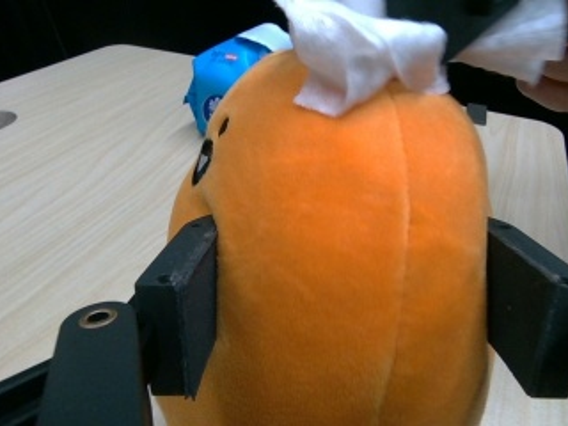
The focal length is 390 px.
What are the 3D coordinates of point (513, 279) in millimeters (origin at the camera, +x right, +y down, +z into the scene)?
(48, 14, 76)

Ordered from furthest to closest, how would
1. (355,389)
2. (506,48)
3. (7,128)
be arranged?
(7,128) > (506,48) > (355,389)

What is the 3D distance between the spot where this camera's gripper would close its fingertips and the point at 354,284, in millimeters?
42

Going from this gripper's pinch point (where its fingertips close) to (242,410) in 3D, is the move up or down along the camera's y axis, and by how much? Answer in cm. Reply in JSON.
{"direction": "down", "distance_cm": 3.2}

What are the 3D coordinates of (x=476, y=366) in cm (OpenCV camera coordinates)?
(4.2, 3.3, 8.1)

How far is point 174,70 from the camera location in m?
0.492

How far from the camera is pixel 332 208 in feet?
0.239

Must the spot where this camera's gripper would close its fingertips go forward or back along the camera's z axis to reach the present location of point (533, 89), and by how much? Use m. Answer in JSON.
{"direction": "forward", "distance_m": 0.050}

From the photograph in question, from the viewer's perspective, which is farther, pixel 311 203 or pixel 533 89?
pixel 533 89

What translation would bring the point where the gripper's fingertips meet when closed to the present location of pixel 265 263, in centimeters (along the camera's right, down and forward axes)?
(-2.1, 0.2, -3.6)

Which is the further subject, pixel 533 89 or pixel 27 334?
pixel 27 334

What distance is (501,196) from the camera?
0.935 ft

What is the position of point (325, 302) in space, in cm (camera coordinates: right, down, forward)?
(0.8, 1.7, 7.3)

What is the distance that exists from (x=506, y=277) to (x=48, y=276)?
0.243 meters

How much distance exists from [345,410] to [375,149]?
0.050 metres

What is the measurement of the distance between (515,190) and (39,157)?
39.1 cm

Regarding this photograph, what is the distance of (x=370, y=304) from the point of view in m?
0.071

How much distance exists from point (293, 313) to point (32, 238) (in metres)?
0.248

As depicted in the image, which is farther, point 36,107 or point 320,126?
point 36,107

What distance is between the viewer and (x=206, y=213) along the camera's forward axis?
0.309 ft

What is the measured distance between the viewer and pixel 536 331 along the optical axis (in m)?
0.069

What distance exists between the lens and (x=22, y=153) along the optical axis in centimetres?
34.1

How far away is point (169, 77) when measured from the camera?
475 mm

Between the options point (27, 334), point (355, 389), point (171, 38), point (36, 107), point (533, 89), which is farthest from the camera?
point (171, 38)

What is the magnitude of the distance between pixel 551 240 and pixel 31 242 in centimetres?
34.3

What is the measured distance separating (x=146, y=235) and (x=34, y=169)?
135 mm

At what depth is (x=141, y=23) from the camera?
1.211m
